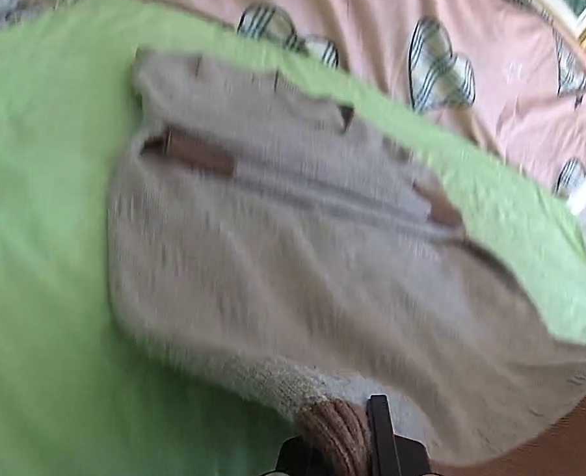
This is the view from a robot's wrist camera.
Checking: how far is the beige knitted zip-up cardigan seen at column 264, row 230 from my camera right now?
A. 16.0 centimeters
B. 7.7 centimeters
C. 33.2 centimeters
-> C
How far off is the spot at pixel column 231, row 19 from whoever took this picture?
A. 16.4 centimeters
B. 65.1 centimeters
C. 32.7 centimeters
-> B
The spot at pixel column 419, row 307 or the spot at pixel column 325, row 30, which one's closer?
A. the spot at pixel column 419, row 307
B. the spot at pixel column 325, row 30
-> A
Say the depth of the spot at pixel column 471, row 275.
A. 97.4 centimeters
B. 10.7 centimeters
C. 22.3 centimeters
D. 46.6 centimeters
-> D
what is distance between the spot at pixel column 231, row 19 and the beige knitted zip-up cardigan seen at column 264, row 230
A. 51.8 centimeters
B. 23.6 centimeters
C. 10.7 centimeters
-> A
